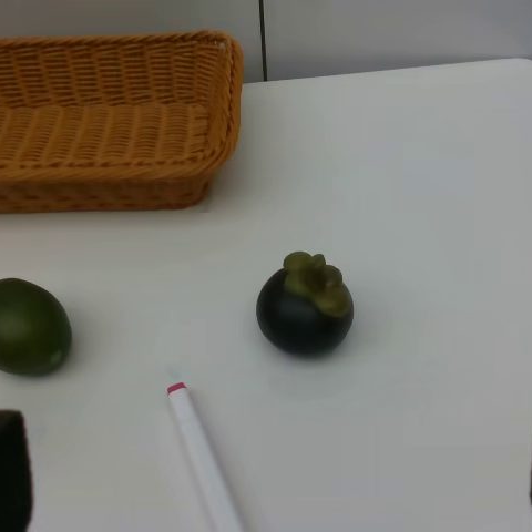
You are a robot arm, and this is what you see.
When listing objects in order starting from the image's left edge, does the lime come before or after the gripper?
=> before
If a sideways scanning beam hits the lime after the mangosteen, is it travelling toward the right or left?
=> left
